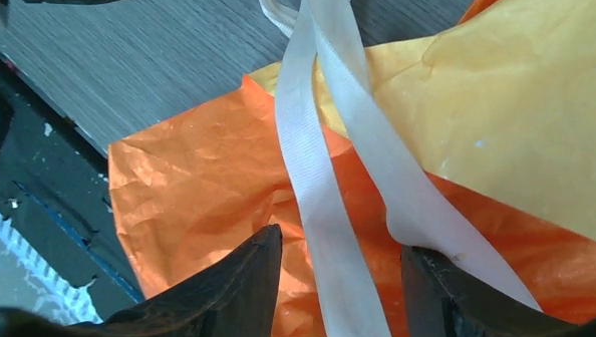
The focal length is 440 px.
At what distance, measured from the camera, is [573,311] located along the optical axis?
12.5cm

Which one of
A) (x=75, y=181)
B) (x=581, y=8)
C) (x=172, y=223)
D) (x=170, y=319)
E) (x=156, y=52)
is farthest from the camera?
(x=75, y=181)

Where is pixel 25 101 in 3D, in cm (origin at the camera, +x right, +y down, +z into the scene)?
(-18.5, -4.5, 32.1)

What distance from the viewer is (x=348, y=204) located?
0.489ft

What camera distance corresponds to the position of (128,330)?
0.063 m

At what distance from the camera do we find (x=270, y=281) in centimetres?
12.9

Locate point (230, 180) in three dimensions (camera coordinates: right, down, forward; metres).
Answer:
(-0.031, 0.006, 0.204)

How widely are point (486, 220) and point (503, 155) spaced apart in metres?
0.035

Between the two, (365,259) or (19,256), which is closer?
(365,259)

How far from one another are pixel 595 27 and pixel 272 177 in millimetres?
135

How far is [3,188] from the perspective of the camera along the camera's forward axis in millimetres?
352

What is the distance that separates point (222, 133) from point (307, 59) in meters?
0.073

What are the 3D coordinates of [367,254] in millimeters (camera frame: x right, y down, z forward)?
(24, 30, 149)

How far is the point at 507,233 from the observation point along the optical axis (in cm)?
13.2

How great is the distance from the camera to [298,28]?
157mm

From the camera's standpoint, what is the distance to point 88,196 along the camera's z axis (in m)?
0.311

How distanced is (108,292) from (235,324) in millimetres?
267

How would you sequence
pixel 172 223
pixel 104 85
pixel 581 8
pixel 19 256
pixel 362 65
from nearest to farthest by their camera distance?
pixel 581 8 → pixel 362 65 → pixel 172 223 → pixel 104 85 → pixel 19 256

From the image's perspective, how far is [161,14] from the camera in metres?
0.248

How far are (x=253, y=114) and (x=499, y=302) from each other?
148 millimetres

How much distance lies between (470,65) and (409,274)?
0.195ft

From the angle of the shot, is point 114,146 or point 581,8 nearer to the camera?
point 581,8
